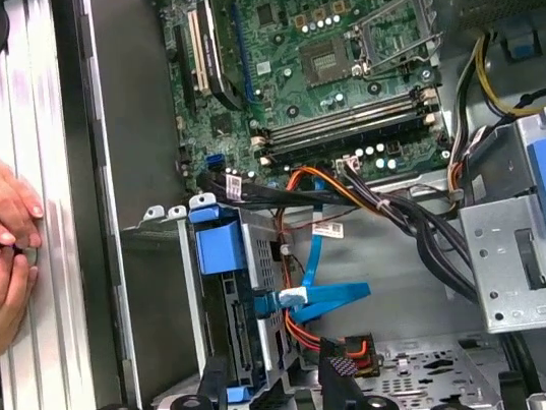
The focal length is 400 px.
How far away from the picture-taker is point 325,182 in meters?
0.331

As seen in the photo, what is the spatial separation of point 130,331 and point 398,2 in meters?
0.345

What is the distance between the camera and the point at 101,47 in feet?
0.908

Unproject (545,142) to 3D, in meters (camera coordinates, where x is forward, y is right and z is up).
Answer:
(0.189, 0.123, 0.028)

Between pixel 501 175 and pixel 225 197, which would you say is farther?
pixel 225 197

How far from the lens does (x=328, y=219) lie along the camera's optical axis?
1.043 ft

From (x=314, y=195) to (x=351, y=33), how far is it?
16.8 cm

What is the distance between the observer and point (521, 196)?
20.2 cm

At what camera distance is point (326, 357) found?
159mm

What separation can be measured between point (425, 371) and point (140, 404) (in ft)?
0.638

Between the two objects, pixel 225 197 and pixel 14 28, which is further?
pixel 14 28

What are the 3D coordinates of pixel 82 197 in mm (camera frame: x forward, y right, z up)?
(248, -120, 5)

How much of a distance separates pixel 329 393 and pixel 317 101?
29.2 cm

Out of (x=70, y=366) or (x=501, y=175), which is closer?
(x=501, y=175)

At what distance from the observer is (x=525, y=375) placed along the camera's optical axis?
19.6 cm

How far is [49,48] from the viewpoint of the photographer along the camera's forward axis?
1.644 feet

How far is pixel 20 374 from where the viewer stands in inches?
17.92

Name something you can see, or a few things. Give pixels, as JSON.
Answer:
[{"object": "blue data cable", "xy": [332, 295]}]
